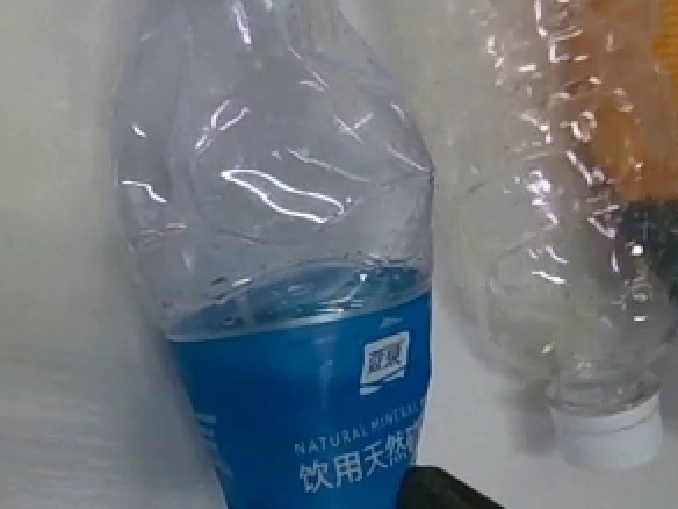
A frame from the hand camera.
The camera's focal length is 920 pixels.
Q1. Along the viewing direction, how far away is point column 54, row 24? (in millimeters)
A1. 217 millimeters.

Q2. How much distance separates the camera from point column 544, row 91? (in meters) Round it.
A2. 0.29 meters.

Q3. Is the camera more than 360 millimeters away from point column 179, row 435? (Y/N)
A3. N.

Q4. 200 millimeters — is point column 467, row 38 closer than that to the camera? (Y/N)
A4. N.

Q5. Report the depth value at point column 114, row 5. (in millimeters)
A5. 226 millimeters.

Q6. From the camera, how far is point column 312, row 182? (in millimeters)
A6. 205 millimeters.

